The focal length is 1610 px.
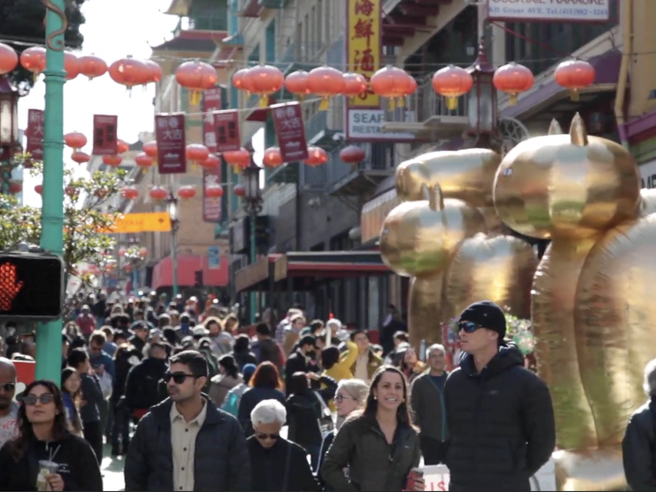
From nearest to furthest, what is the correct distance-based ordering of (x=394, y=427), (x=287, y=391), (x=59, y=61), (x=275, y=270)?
1. (x=394, y=427)
2. (x=59, y=61)
3. (x=287, y=391)
4. (x=275, y=270)

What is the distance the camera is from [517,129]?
25.3m

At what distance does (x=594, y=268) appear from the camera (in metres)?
11.9

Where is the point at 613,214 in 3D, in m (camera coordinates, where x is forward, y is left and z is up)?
(12.29, -2.18, 0.24)

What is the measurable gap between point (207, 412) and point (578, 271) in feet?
16.7

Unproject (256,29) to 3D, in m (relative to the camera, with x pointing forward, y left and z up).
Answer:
(51.85, 2.28, 6.96)

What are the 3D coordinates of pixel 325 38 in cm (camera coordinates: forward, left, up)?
(3720, 6, 479)

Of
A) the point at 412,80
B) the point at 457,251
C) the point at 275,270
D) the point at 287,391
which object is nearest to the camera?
the point at 287,391

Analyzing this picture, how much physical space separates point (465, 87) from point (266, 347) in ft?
17.0

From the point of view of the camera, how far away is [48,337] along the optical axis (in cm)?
1066

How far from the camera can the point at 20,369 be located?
12985mm

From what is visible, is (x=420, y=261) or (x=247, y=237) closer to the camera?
(x=420, y=261)

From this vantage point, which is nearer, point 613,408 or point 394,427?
point 394,427

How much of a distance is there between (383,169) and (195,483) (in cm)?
2897

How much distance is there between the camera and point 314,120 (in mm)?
41864

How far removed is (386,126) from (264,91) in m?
6.92

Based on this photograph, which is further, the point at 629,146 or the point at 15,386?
the point at 629,146

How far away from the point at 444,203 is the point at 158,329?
27.1 feet

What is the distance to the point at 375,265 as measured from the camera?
28488 millimetres

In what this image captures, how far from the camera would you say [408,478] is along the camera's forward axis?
8742 mm

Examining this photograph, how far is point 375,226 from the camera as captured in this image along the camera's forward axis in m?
33.4

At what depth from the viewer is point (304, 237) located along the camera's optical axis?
48250 millimetres

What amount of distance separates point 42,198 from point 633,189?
4473 millimetres
